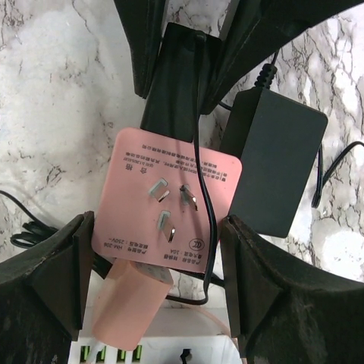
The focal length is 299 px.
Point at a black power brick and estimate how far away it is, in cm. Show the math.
Location: (274, 163)
Endpoints: (220, 146), (308, 176)
Size in the image = √((308 − 220)² + (176 − 146)²) = 93 px
Actual size ≈ 5.0 cm
Distance from the camera = focal length × actual size / size in the image = 299 × 5.0 / 93 = 16.1 cm
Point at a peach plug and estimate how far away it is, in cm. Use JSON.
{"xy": [132, 303], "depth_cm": 14.9}
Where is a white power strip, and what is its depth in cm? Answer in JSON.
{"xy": [155, 350], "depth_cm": 18.5}
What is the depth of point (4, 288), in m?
0.065
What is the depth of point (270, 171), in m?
0.153
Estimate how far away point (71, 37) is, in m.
0.172
